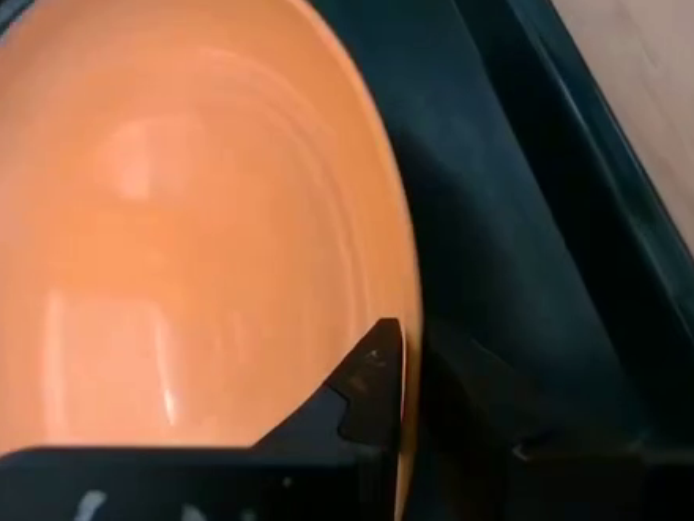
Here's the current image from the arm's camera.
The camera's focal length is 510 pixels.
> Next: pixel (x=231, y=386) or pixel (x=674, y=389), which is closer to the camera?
pixel (x=674, y=389)
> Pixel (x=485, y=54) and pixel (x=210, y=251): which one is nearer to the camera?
pixel (x=485, y=54)
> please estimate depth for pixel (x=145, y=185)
~7.4 inches
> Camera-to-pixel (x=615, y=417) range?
~4.4 inches
